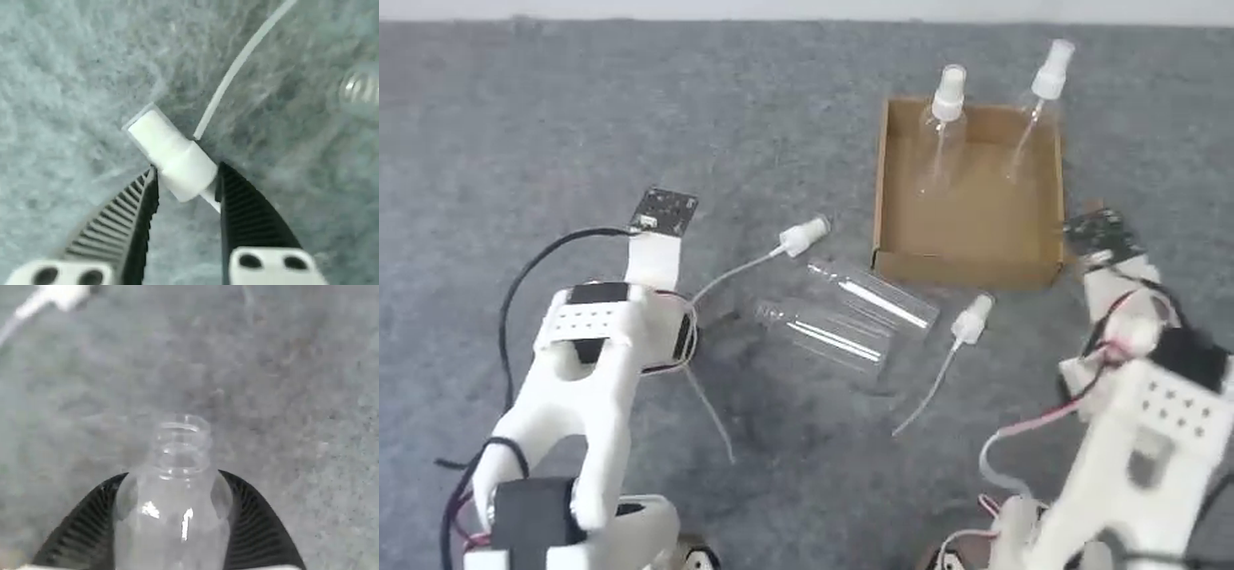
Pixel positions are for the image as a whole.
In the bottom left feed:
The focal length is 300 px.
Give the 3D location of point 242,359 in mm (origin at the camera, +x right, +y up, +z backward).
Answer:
(34, 44, -192)

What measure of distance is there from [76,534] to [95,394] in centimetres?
11.0

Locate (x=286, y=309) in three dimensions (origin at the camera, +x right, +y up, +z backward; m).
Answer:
(0.062, 0.074, -0.191)

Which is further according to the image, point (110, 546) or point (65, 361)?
point (65, 361)

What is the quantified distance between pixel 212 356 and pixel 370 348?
4.38 inches

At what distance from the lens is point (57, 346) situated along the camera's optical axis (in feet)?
0.571

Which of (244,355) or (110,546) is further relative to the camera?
(244,355)

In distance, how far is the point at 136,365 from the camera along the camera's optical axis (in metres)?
0.183

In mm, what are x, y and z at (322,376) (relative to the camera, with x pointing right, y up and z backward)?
(91, 34, -204)

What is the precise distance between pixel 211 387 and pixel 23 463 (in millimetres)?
126

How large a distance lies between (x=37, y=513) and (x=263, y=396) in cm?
16.6

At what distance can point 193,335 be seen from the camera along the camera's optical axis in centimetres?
18.5

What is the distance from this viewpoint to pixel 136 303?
0.176 metres

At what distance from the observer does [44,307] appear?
0.169m

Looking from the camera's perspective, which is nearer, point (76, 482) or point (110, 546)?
point (110, 546)

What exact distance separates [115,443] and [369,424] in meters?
0.181

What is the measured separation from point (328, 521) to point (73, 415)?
202 millimetres

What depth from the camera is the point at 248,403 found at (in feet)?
0.654

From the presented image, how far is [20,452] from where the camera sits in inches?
7.19

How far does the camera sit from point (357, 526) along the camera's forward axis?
0.776 ft

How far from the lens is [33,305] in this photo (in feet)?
0.550
